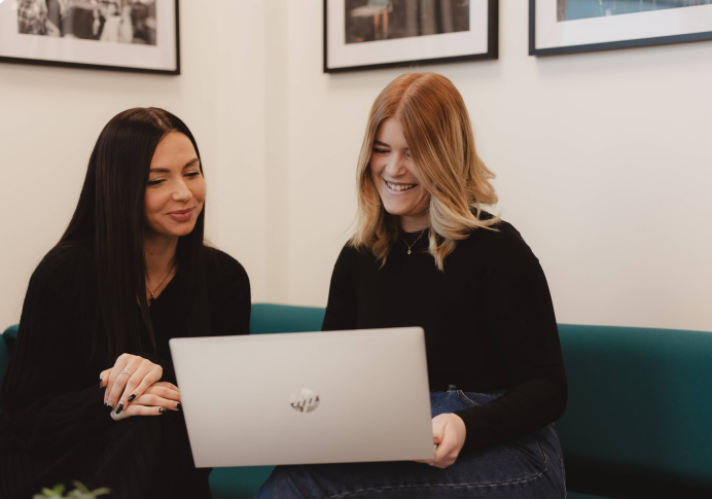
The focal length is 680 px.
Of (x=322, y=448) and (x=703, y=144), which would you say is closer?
(x=322, y=448)

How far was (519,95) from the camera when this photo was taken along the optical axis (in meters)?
1.95

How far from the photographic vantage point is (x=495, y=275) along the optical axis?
1.33 meters

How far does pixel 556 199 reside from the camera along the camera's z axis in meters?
1.92

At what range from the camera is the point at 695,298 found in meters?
1.74

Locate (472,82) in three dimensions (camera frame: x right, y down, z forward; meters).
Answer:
(0.35, -0.50, 2.02)

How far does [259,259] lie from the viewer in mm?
2409

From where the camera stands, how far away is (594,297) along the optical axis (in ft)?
6.19

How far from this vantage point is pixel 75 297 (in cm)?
145

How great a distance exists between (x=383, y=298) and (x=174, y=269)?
52cm

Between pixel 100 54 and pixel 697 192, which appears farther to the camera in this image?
pixel 100 54

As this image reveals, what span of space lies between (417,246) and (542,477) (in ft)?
1.75

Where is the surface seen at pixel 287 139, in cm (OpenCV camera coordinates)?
(-24, -39, 243)

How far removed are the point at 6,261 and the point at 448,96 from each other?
1446mm

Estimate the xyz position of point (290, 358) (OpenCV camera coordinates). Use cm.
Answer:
(-10, 16, 101)

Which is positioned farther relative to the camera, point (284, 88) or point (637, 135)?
point (284, 88)

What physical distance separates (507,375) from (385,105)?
0.61m

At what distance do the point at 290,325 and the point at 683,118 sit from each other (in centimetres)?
120

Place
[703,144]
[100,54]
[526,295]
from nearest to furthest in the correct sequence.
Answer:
1. [526,295]
2. [703,144]
3. [100,54]

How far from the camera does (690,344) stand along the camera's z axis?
155 centimetres

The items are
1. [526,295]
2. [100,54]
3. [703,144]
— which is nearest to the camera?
[526,295]

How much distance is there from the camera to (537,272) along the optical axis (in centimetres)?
133

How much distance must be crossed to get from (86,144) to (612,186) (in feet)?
5.22
